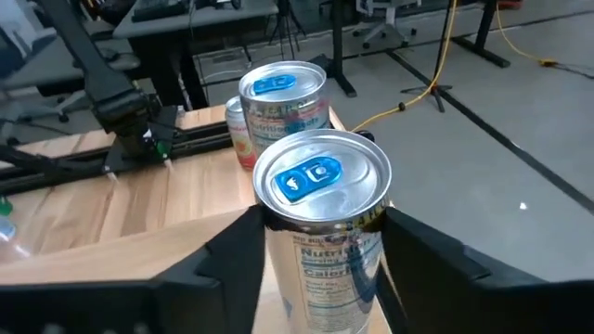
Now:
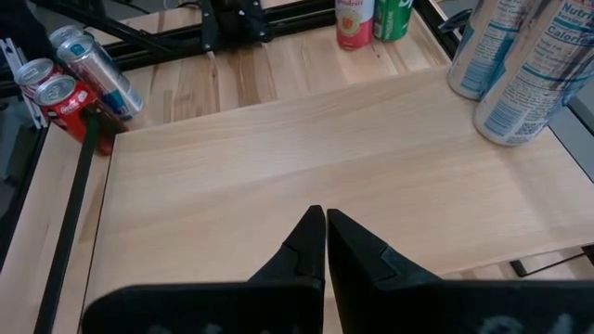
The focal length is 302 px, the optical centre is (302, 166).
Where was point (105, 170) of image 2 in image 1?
out of view
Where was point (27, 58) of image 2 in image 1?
out of view
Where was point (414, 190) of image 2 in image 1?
out of view
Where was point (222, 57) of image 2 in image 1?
[124, 177]
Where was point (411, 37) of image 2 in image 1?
hidden
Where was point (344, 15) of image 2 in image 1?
[237, 139]
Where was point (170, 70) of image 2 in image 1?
[64, 193]
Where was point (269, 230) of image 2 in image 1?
out of view
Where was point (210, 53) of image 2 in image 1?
[110, 174]
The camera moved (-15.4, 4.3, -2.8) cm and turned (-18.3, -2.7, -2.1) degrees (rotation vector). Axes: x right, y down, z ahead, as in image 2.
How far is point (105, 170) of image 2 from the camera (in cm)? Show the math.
Same point in image 1: out of view, so can't triangulate
Estimated depth ≈ 47.9 cm
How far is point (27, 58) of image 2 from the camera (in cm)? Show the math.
Same point in image 1: out of view, so can't triangulate
Estimated depth ≈ 52.5 cm
